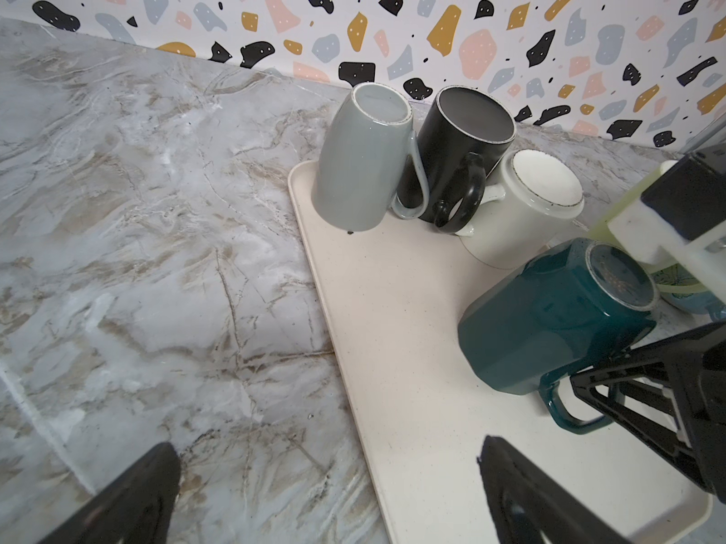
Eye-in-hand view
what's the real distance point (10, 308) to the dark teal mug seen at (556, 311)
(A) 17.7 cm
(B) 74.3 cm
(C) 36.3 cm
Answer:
(C) 36.3 cm
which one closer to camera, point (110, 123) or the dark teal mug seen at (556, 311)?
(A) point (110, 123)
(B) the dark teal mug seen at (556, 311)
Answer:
(B) the dark teal mug seen at (556, 311)
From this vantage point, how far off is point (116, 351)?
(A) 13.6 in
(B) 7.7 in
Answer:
(B) 7.7 in
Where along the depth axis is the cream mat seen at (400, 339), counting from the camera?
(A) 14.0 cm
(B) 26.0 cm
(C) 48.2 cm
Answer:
(B) 26.0 cm
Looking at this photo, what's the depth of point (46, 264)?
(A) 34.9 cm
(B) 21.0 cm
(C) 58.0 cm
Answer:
(B) 21.0 cm
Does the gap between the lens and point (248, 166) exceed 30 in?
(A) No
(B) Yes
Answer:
(A) No
